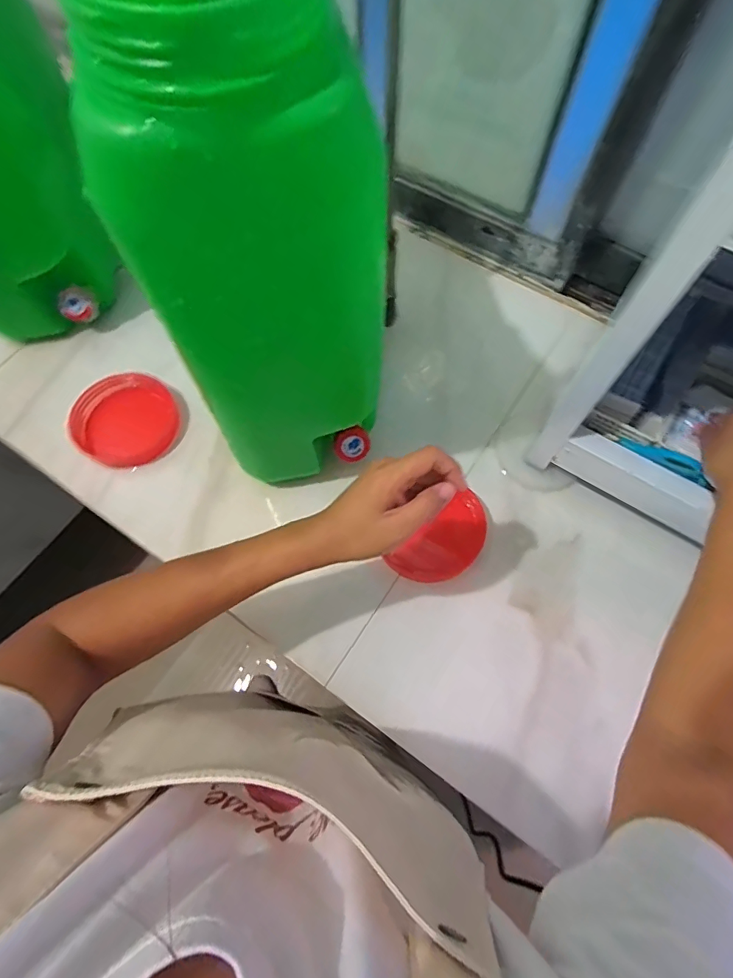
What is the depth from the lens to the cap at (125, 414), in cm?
58.5
